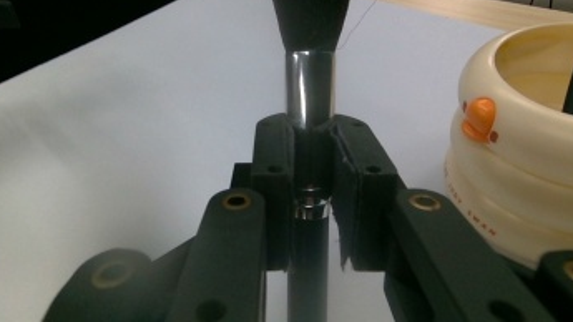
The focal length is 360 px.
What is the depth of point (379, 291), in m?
0.200
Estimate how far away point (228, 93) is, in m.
0.367
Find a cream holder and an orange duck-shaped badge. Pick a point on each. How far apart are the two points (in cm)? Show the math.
Cream holder: at (537, 160), depth ≈ 15.2 cm
Orange duck-shaped badge: at (479, 110), depth ≈ 16.5 cm
Gap across the image ≈ 2.8 cm
Depth gap = 16.5 − 15.2 = 1.3 cm
Total distance = √(gap across the image² + depth gap²) = √(2.8² + 1.3²) = 3.1 cm
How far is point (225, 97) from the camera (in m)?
0.363
